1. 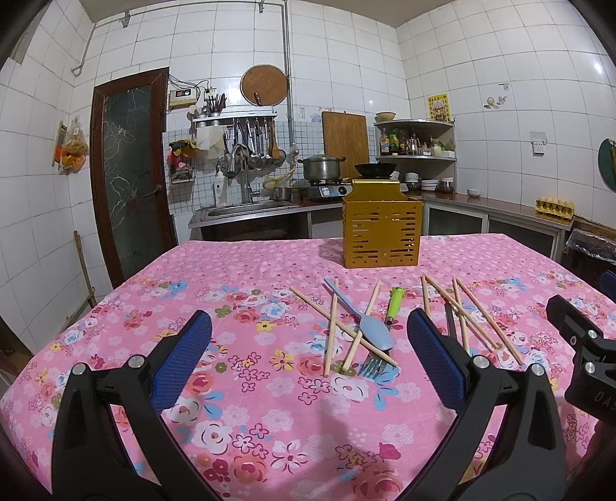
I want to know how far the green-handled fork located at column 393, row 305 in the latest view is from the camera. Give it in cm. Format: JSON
{"estimate_cm": 30.8}
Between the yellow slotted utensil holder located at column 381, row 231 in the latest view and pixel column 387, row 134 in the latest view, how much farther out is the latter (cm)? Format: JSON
{"estimate_cm": 146.5}
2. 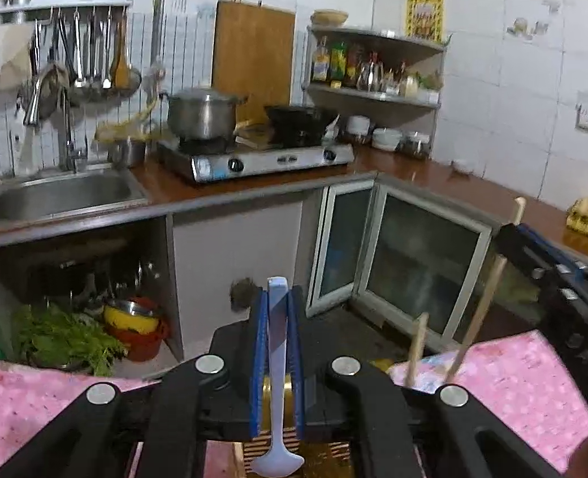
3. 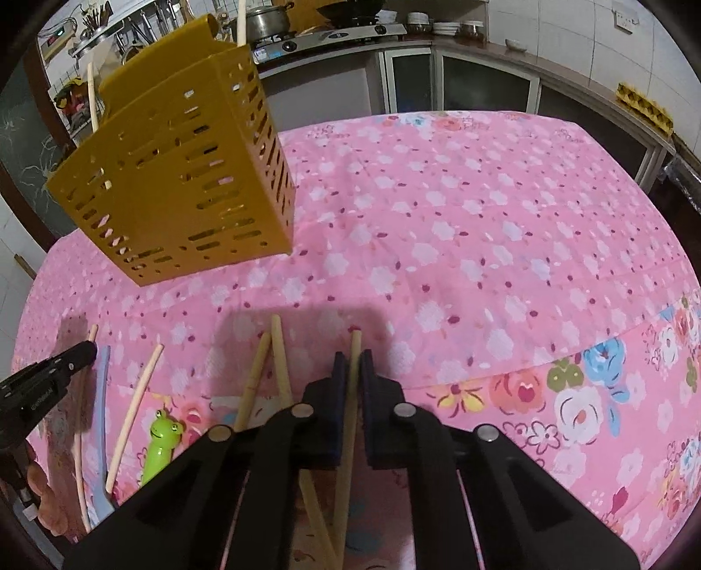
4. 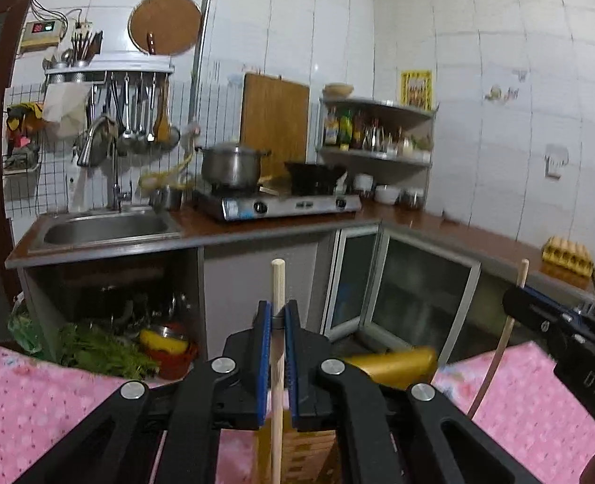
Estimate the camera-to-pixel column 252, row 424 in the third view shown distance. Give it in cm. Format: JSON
{"estimate_cm": 11.7}
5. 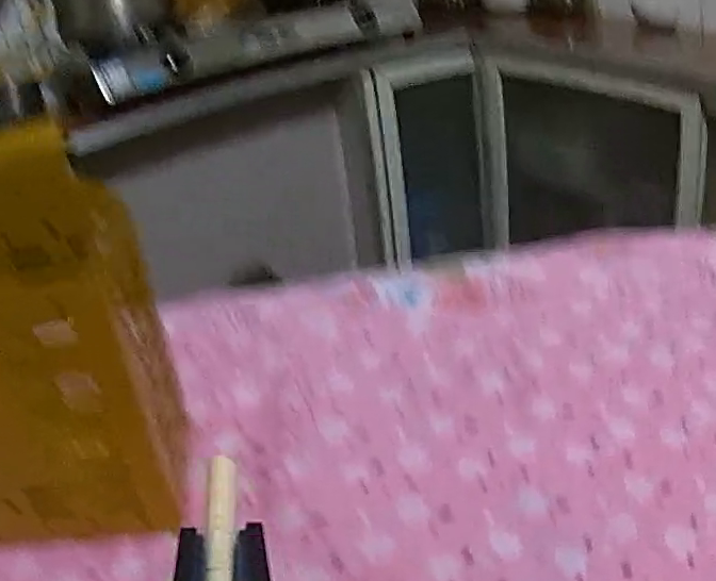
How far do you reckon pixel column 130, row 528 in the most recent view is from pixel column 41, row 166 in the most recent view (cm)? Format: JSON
{"estimate_cm": 16.2}
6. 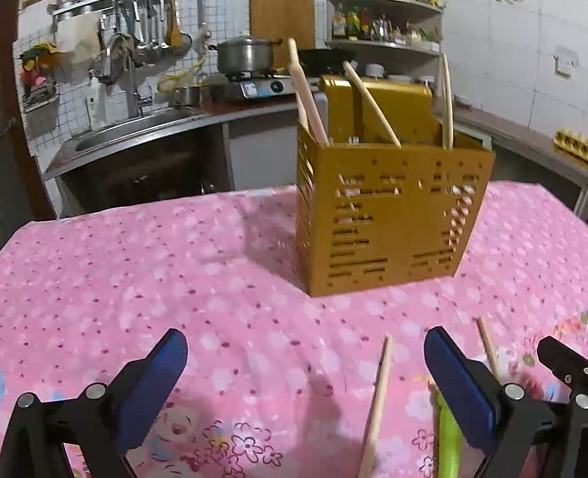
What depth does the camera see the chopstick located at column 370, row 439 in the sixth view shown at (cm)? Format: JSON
{"estimate_cm": 13.9}
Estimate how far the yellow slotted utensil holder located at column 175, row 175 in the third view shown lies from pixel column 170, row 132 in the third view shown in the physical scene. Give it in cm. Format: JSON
{"estimate_cm": 2.6}
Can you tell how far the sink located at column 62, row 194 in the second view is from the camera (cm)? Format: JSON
{"estimate_cm": 88.0}
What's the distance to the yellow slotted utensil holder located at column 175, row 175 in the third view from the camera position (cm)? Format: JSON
{"estimate_cm": 11.2}
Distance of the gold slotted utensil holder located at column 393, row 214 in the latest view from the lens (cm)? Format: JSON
{"estimate_cm": 20.3}
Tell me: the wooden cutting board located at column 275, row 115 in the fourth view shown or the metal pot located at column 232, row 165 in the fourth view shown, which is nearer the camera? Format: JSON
{"estimate": "metal pot"}
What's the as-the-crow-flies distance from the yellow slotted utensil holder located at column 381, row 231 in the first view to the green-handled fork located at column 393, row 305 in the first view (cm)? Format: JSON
{"estimate_cm": 16.7}
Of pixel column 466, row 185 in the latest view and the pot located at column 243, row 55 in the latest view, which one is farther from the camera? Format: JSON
{"estimate": "pot located at column 243, row 55 in the latest view"}
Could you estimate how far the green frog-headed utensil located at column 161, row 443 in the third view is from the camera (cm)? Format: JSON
{"estimate_cm": 10.4}
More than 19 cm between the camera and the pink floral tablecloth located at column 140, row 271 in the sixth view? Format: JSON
{"estimate": true}
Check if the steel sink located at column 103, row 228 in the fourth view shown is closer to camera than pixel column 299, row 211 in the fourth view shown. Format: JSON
{"estimate": true}
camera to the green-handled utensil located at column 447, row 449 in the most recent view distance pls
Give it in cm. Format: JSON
{"estimate_cm": 12.1}
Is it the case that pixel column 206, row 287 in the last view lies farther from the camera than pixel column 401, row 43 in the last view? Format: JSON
{"estimate": false}
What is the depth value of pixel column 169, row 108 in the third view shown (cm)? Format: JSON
{"estimate_cm": 8.1}
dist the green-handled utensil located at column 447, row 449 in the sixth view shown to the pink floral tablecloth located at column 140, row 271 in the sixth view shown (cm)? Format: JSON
{"estimate_cm": 29.7}
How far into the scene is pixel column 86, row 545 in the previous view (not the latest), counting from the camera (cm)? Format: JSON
{"estimate_cm": 25.5}
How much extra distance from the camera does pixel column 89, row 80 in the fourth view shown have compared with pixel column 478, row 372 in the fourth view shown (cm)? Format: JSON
{"estimate_cm": 46.9}
